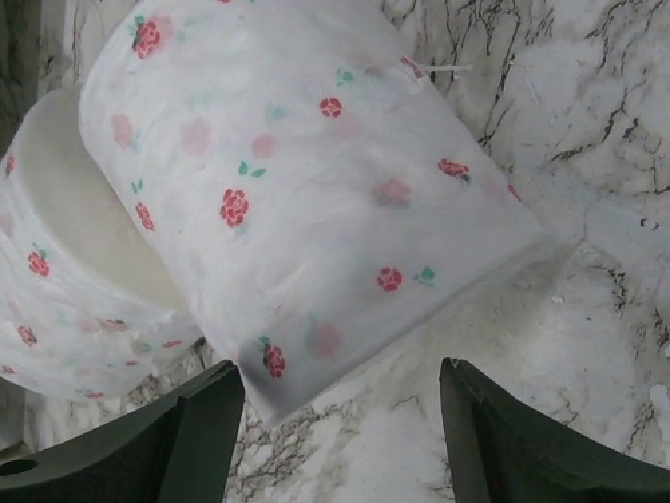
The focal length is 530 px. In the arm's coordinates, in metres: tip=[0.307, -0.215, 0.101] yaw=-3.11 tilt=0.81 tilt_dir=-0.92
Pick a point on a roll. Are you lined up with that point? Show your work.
Roll: pixel (63, 303)
Where the gripper would land, going straight down: (339, 371)
Gap right in the picture ~ -0.117 m
Gap up in the picture ~ 0.009 m
Picture right, in the arm's axes = (cos(yaw), sin(yaw)) = (cos(-3.11), sin(-3.11)) = (-1.000, -0.032)
Picture up, in the arm's axes = (-sin(yaw), cos(yaw)) = (0.032, -1.000)
Move = gap right * picture right + gap up * picture up = -0.117 * (-1.000, -0.032) + 0.009 * (0.032, -1.000) = (0.117, -0.005) m
Goal = tip + move = (0.307, -0.215) + (0.117, -0.005) = (0.424, -0.220) m
Distance to move = sqrt(0.117**2 + (-0.005)**2) = 0.117 m
Lined up (within 0.02 m)? 0.117 >= 0.02, so no
